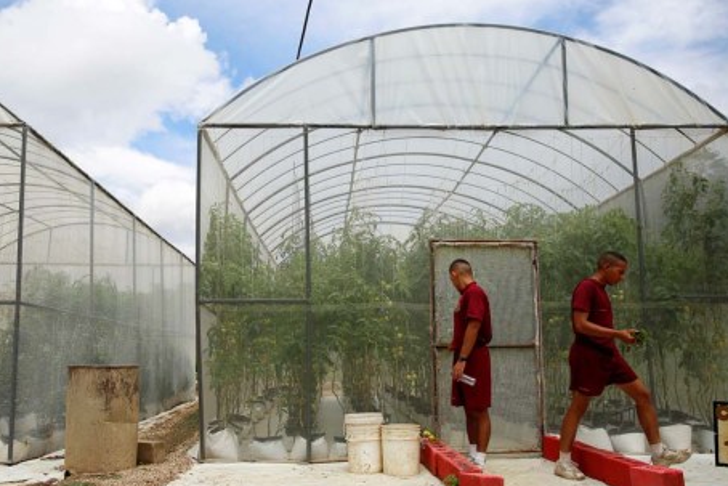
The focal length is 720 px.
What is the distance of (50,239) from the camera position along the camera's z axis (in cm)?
735

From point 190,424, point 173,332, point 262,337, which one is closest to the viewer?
point 262,337

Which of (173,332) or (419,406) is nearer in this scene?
(419,406)

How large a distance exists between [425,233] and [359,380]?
1.48 meters

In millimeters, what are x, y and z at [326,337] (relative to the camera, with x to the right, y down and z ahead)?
(-326, 813, 6172)

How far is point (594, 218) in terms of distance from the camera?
677 cm

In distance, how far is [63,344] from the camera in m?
7.45

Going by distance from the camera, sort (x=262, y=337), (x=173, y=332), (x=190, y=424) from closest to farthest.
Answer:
(x=262, y=337)
(x=190, y=424)
(x=173, y=332)

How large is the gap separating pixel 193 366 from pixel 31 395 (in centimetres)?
932

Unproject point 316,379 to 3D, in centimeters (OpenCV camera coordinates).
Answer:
(-40, 116, 609)

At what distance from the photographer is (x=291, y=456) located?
606 cm

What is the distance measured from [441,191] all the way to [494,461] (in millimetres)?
2604

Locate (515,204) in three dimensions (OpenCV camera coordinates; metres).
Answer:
(1.42, -0.36, 6.85)

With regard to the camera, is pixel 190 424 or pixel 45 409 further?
pixel 190 424

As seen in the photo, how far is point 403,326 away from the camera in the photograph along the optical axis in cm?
627

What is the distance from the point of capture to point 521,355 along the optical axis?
6312mm

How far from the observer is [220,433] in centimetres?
610

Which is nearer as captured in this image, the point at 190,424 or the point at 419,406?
the point at 419,406

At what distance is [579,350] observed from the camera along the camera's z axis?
5.07 m

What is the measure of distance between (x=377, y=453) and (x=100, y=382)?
7.62 feet

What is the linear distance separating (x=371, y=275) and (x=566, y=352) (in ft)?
6.14

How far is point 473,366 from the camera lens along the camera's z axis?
5011 mm

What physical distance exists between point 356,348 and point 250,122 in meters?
2.24
